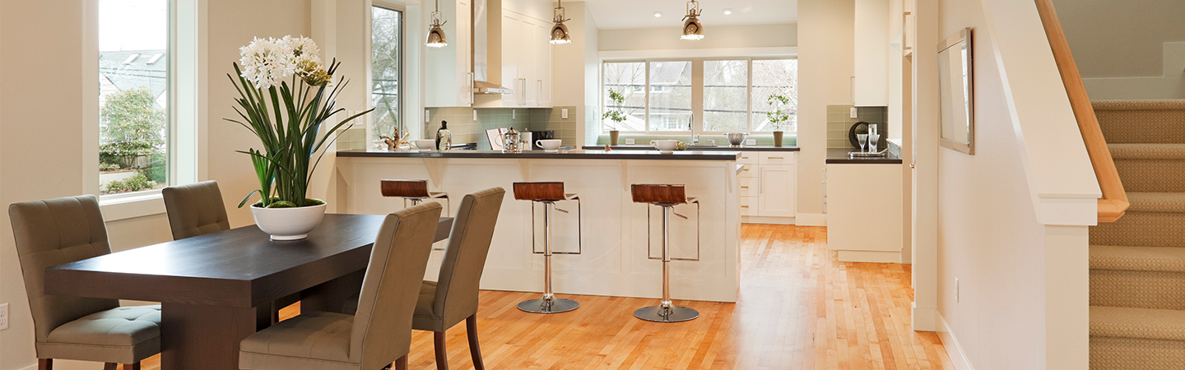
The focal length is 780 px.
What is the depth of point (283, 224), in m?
2.904
